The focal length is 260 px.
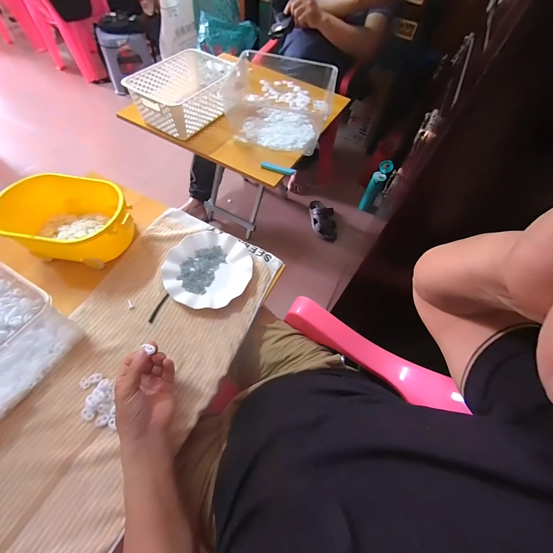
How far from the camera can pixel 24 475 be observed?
0.37 metres

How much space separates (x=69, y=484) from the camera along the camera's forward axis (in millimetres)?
374

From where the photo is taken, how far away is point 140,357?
370mm

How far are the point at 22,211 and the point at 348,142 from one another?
1786 millimetres

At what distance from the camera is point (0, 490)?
362mm

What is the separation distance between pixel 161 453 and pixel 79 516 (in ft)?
0.49

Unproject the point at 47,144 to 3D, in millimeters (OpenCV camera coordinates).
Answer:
(-1531, -880, 1706)

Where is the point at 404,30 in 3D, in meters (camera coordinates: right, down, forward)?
(0.557, -1.073, 1.115)

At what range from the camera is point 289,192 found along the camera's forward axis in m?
1.40

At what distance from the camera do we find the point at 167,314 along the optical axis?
0.51 metres

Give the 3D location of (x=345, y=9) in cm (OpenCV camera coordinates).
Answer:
(25.1, -97.2, 92.9)

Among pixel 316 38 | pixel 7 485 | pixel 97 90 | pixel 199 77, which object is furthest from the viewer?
pixel 97 90

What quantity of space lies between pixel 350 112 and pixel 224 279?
1.55m

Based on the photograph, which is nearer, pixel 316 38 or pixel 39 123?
pixel 316 38

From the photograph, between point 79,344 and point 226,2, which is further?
point 226,2

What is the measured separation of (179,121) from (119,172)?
1.81 metres

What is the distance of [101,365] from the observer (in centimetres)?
44.8

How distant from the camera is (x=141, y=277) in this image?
555 mm

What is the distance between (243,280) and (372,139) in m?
1.54

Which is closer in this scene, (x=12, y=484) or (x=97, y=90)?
(x=12, y=484)

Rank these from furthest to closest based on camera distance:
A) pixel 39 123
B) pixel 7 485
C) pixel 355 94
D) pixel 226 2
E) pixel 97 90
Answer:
pixel 97 90 > pixel 39 123 > pixel 355 94 > pixel 226 2 > pixel 7 485

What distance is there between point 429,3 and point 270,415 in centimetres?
160.3

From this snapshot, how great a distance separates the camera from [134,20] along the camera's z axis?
5.325 feet
